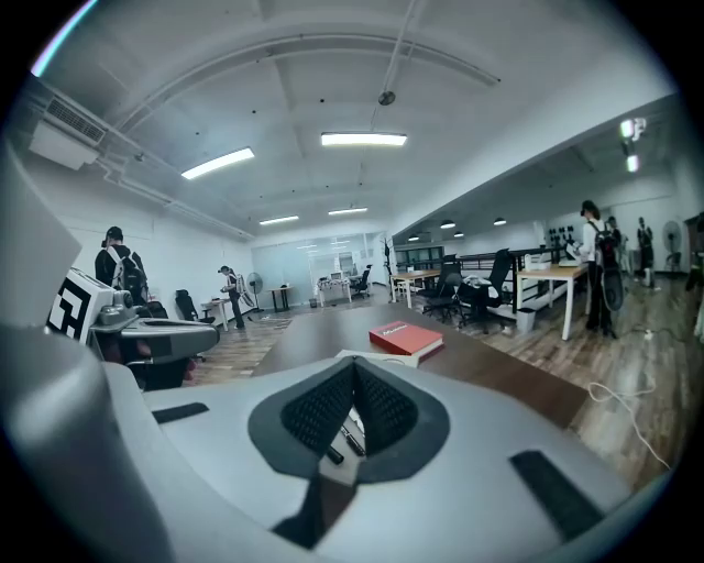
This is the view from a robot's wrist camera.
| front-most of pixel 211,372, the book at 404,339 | the book at 404,339 |
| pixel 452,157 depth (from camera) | 7.2 feet |
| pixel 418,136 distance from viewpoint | 7.8 feet |
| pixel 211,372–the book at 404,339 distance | 8.4 feet |
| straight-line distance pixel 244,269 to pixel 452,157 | 20.5 feet |
